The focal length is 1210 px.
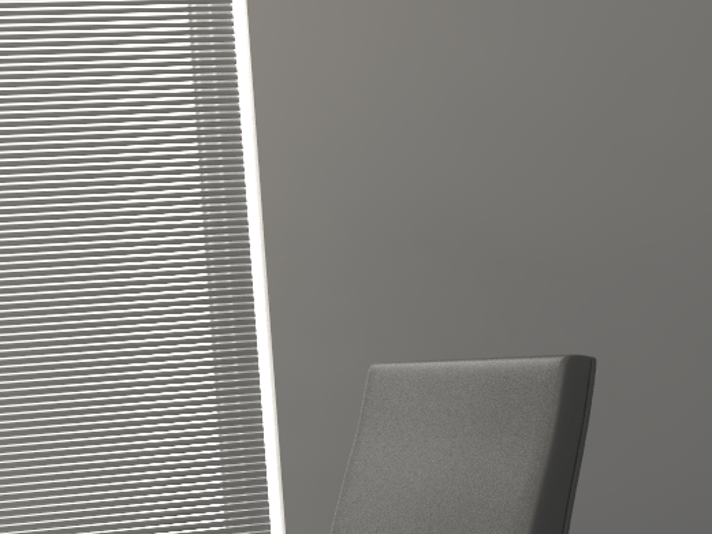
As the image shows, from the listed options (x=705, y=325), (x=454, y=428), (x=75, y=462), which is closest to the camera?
(x=454, y=428)

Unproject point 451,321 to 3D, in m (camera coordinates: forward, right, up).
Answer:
(3.23, 0.25, -0.15)

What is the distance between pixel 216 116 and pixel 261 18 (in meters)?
0.27

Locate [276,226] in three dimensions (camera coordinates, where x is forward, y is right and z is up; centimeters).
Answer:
(312, -20, 10)

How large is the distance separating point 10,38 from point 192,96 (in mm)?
480

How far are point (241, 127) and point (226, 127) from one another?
0.13ft

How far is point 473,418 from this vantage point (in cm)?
163

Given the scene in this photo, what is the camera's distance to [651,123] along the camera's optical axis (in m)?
3.43

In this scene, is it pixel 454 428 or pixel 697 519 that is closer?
pixel 454 428

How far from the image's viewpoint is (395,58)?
3.25m

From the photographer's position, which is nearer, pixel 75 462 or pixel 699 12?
pixel 75 462

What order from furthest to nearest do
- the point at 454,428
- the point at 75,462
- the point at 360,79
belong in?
the point at 360,79 > the point at 75,462 > the point at 454,428

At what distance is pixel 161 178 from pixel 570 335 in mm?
1168

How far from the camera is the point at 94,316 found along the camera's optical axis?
10.00 ft

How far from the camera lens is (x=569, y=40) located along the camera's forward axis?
3.38m

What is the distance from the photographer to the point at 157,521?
3.05m

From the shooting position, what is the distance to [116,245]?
10.1 feet

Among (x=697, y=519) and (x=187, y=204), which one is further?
(x=697, y=519)

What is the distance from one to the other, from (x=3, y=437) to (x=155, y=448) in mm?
386

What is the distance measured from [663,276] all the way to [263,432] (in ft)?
3.86

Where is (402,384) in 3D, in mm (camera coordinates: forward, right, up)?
(1814, 69, -176)

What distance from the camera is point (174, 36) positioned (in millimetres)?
3170

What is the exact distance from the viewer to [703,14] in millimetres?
3498
